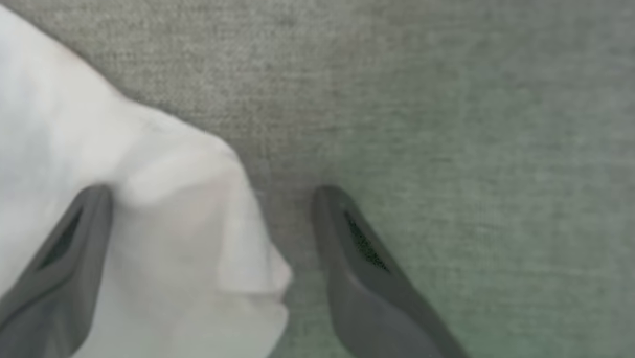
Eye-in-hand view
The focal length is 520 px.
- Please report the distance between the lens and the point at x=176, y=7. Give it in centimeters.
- 8.5 centimeters
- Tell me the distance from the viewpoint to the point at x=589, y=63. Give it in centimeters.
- 9.4 centimeters
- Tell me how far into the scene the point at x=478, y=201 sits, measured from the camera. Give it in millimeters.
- 97 millimeters
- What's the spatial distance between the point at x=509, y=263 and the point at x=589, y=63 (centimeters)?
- 3.6 centimeters
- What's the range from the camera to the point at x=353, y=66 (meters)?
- 0.090 meters
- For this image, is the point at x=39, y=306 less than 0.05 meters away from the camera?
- Nope
